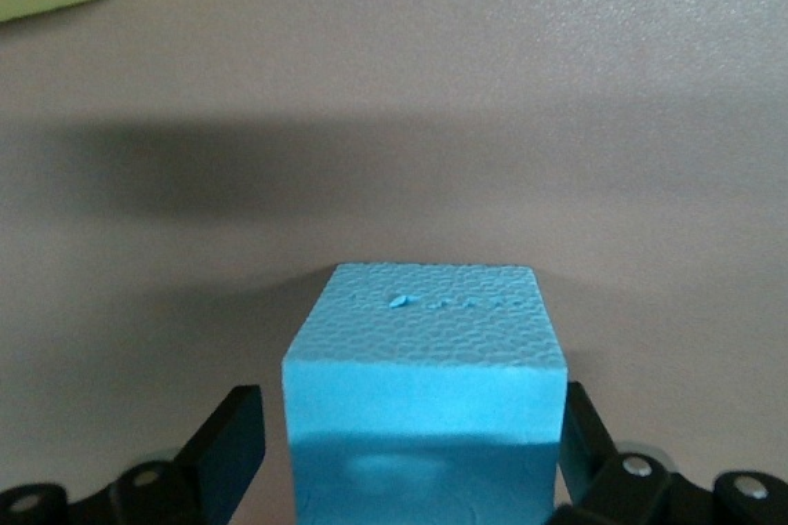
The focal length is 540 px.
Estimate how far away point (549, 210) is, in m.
0.162
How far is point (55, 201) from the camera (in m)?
0.165
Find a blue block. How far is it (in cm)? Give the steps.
Pixel: (424, 372)
Edge pixels: (284, 395), (565, 395)
Apparent span = 565 − 284 = 281 px
Real span ≈ 5.8 cm
Distance = focal length × real span ÷ apparent span = 540 × 5.8 ÷ 281 = 11.1 cm
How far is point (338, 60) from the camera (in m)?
0.153
